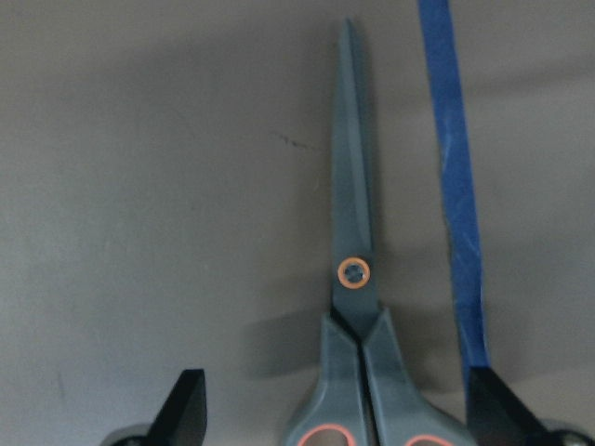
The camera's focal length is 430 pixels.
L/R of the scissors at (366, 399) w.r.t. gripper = right
